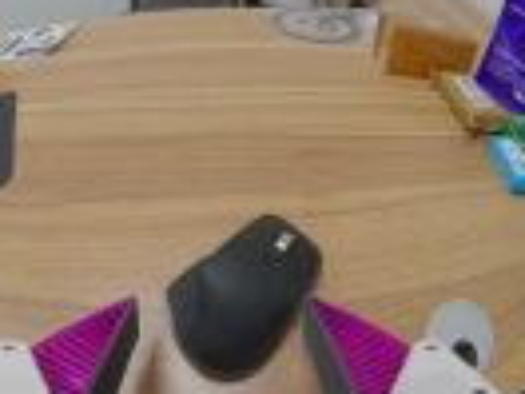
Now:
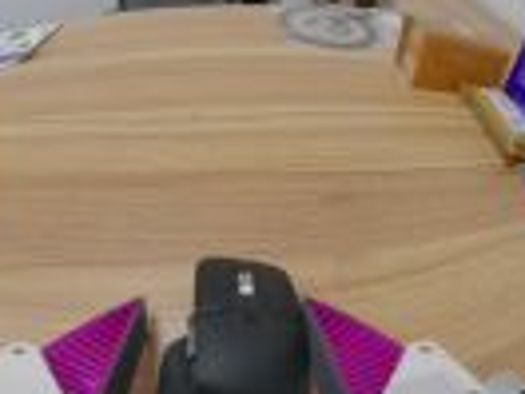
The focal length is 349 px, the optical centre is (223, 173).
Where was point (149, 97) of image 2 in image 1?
[161, 81]
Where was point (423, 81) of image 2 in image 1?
[395, 69]
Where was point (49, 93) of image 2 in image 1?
[76, 78]
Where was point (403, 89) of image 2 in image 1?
[378, 75]
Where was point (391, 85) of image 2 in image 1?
[367, 72]
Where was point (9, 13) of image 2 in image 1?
[23, 15]
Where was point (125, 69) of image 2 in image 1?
[141, 59]
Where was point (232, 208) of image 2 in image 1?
[226, 159]
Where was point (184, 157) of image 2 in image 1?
[190, 124]
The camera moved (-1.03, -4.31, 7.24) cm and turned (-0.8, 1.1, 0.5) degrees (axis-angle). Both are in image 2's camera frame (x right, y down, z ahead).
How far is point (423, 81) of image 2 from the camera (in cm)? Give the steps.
In image 1: (395, 69)
Lens distortion: too large to triangulate
Depth ≈ 36.3 cm
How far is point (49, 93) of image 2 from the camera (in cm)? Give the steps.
In image 1: (76, 78)
Lens distortion: too large to triangulate
Depth ≈ 37.0 cm
